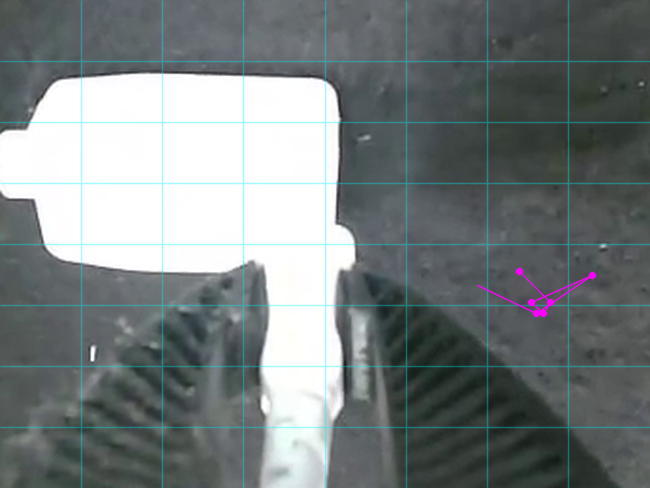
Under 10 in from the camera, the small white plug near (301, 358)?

yes

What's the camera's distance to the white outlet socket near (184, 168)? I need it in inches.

5.3 in

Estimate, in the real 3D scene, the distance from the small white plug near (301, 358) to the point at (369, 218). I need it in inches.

1.7 in

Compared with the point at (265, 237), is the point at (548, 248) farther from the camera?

yes

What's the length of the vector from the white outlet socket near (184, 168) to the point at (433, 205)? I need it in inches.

1.8 in

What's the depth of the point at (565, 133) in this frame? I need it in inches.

5.6 in

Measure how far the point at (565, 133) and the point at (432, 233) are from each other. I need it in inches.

1.2 in

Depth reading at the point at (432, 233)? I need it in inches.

6.3 in

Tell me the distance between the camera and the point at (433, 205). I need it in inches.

6.1 in

